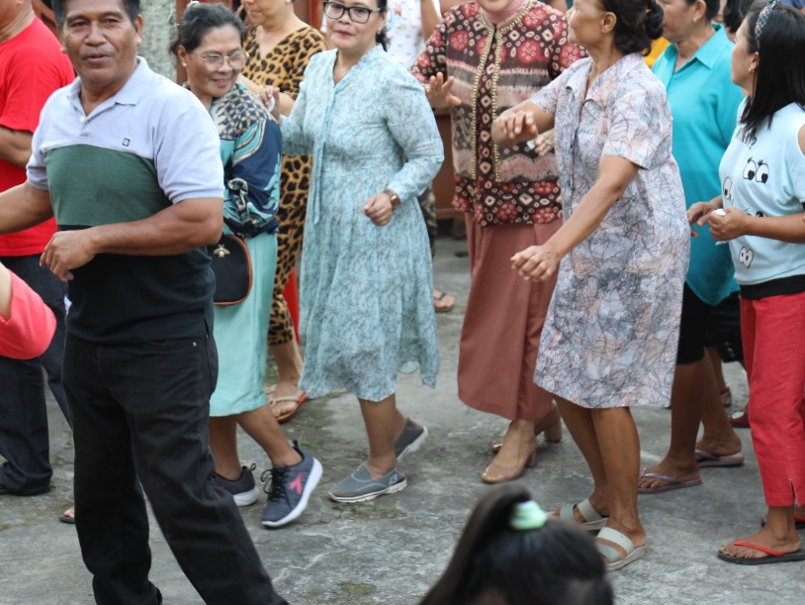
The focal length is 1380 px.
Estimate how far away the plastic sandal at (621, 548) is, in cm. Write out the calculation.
Endpoints: (604, 562), (645, 542)
Actual size ≈ 14.5 cm
Size in pixels = √((645 - 604)² + (562 - 542)²) = 46 px
Depth = focal length × actual size / size in pixels = 1380 × 14.5 / 46 = 435.0 cm
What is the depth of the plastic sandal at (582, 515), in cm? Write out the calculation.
Endpoints: (558, 507), (604, 525)
Actual size ≈ 16.9 cm
Size in pixels = √((604 - 558)² + (525 - 507)²) = 49 px
Depth = focal length × actual size / size in pixels = 1380 × 16.9 / 49 = 476.0 cm
